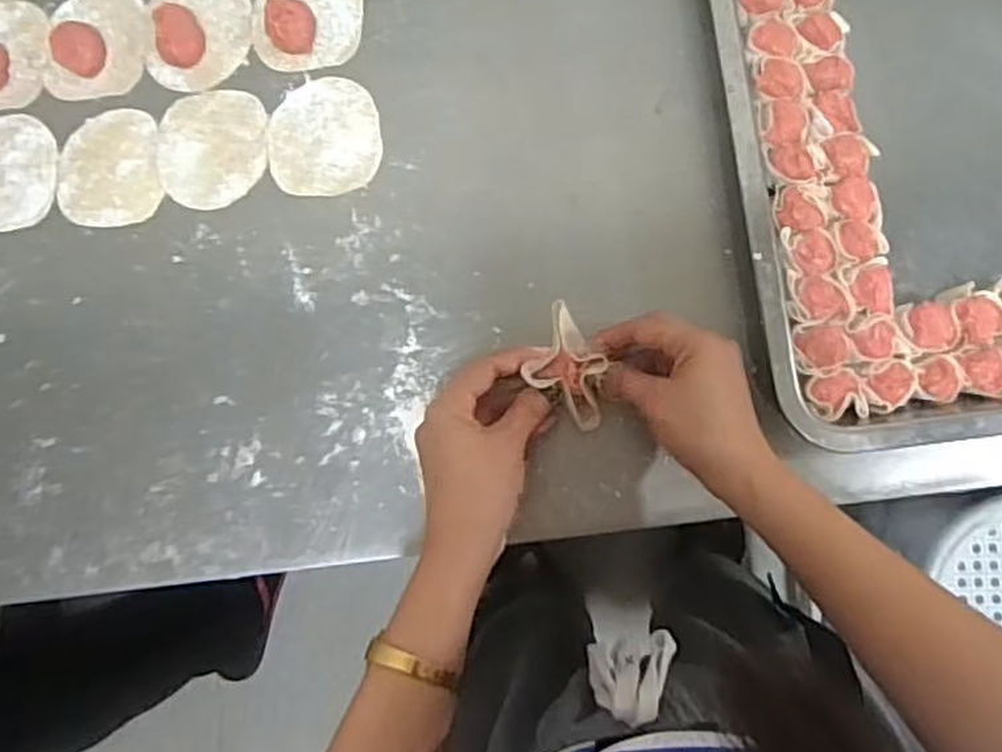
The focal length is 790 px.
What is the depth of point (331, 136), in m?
0.544
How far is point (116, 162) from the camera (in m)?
0.553
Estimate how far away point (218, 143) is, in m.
0.548
